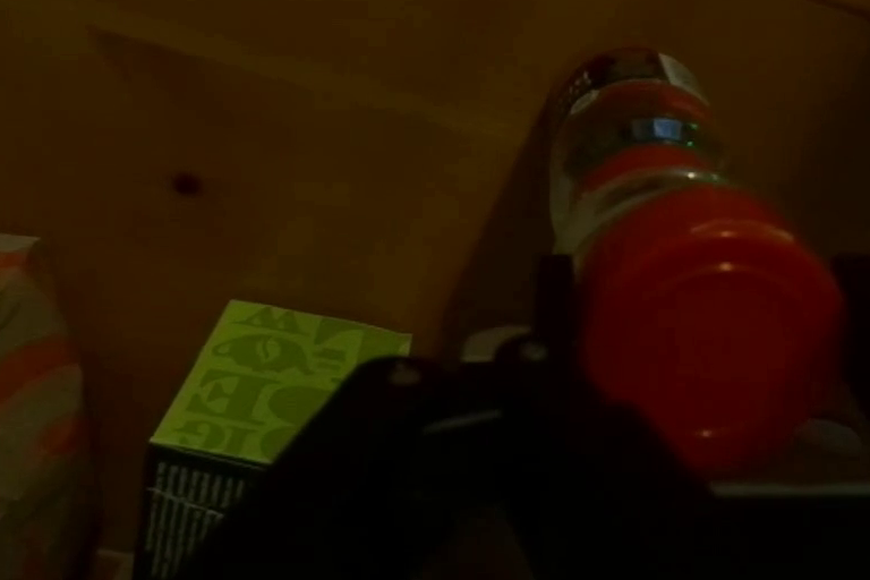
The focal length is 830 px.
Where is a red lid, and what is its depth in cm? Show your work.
Position in the image: (713, 300)
Edges: (612, 225), (805, 418)
Apparent size = √((805 - 612)² + (418 - 225)²) = 273 px
Actual size ≈ 5.1 cm
Distance = focal length · actual size / apparent size = 830 · 5.1 / 273 = 15.5 cm
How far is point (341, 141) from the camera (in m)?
0.29
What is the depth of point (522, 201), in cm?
29.8
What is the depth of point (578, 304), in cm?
15.3
